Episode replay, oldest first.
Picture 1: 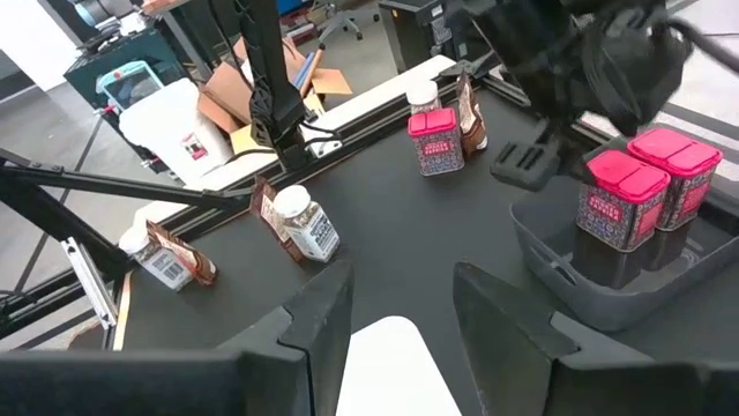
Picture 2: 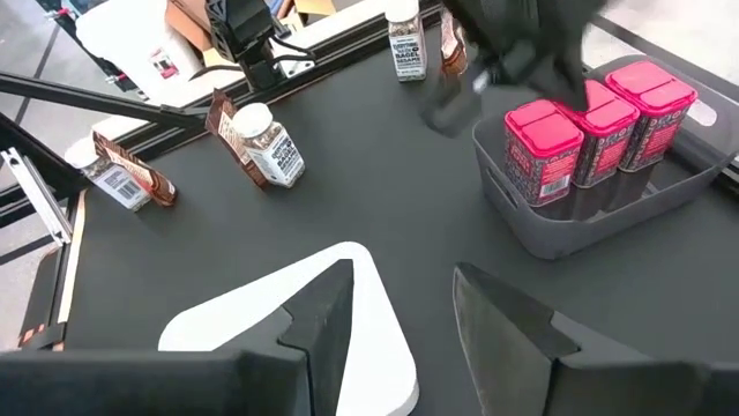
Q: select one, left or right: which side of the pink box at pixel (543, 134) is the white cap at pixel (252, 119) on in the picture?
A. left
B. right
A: A.
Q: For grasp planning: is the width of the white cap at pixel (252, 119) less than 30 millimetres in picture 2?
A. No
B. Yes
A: A.
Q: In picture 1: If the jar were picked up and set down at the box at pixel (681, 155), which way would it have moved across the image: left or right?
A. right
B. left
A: A.
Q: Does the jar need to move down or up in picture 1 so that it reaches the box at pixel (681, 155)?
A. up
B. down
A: A.
